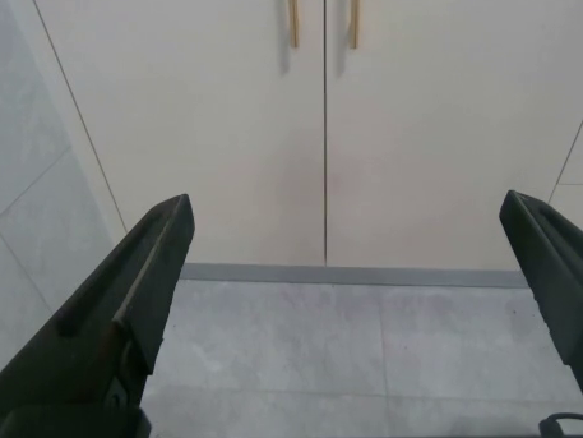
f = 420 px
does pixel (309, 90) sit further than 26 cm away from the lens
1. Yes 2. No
1

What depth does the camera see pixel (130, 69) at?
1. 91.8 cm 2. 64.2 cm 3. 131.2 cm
2

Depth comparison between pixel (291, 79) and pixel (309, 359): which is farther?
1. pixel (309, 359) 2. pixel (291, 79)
1

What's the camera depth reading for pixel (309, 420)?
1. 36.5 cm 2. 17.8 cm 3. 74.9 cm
3

